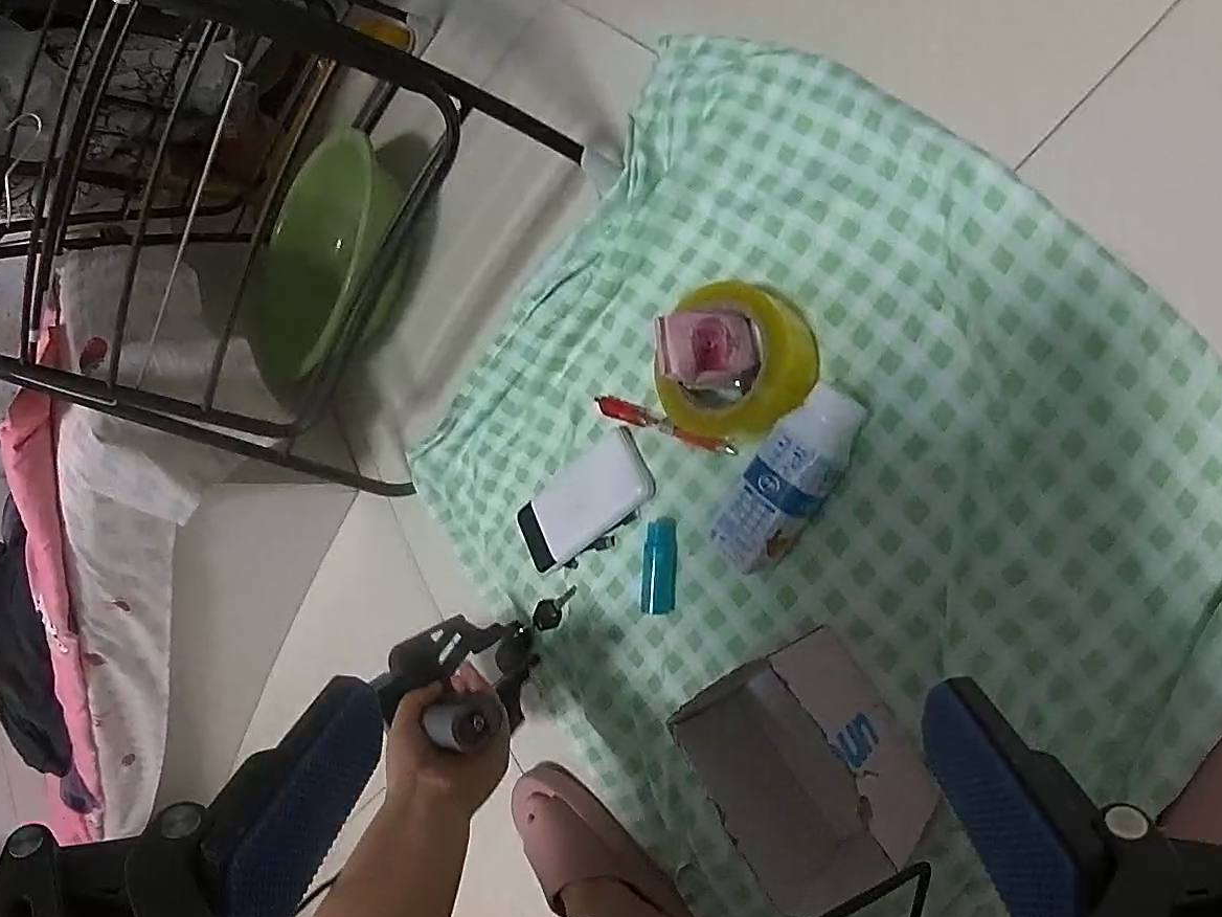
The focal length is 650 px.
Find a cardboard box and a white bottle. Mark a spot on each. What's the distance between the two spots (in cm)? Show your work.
Cardboard box: at (799, 779), depth ≈ 40.0 cm
White bottle: at (789, 481), depth ≈ 38.7 cm
Gap across the image ≈ 20.1 cm
Depth gap = 40.0 − 38.7 = 1.3 cm
Total distance = √(gap across the image² + depth gap²) = √(20.1² + 1.3²) = 20.1 cm
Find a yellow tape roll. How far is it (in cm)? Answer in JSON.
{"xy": [747, 355], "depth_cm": 41.8}
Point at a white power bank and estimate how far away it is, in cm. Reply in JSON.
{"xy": [585, 501], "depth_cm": 52.7}
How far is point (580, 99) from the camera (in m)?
0.558
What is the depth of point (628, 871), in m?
0.494
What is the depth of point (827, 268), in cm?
41.0
